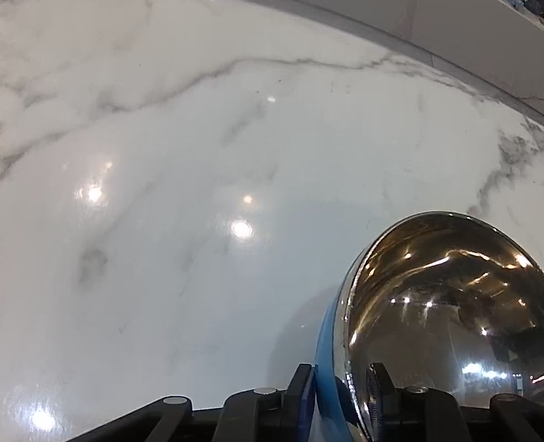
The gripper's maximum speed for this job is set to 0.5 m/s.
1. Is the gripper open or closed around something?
Closed on the container's rim
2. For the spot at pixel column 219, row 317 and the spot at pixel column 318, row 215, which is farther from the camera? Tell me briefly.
Looks like the spot at pixel column 318, row 215.
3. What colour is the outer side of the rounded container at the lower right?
Blue
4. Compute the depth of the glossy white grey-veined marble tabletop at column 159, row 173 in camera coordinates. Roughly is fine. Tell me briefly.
Looks like 22 centimeters.
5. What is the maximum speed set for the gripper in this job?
0.5 m/s
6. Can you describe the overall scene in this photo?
A shiny, rounded metallic container with a reflective interior is at the lower right, in front of a glossy, veined surface. Dark gripper parts show along the bottom edge, and bright lights are reflected in the surface.
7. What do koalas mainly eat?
Koalas mainly eat eucalyptus leaves.
